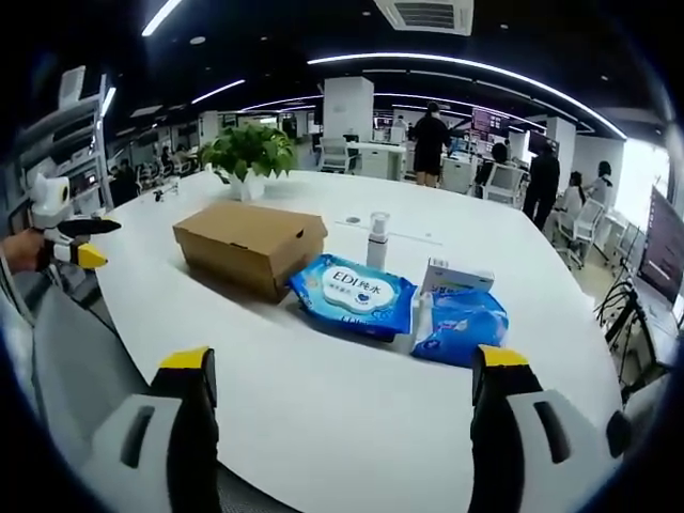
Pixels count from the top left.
Operator: does the camera sit more than 0.15 meters from the spot at pixel (417, 290)
Robot: Yes
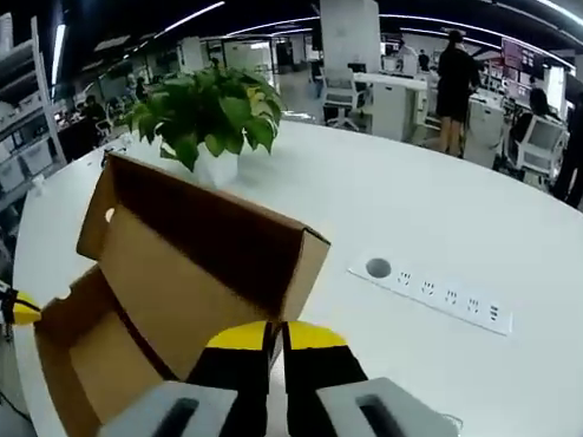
Operator: does the camera sit more than 0.05 meters from the spot at pixel (300, 279)
Robot: Yes
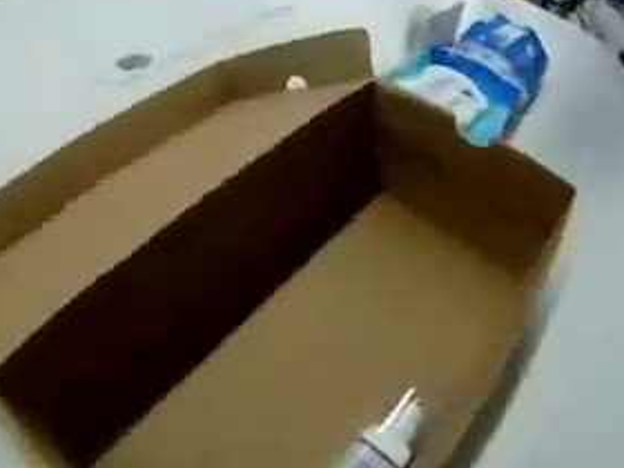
Operator: does the camera sit more than 0.36 meters from the spot at pixel (259, 145)
Robot: No
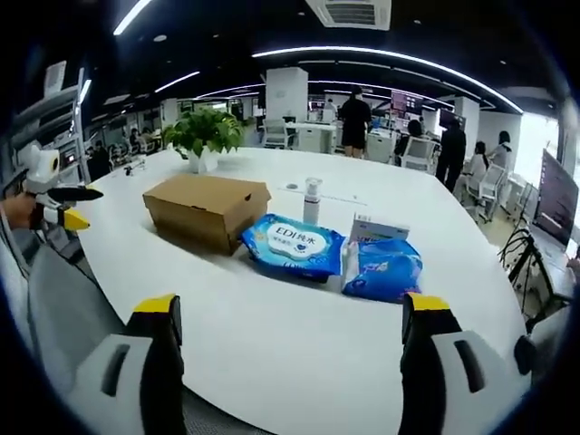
Operator: does the camera sit more than 2.6 meters from the spot at pixel (155, 130)
Robot: Yes
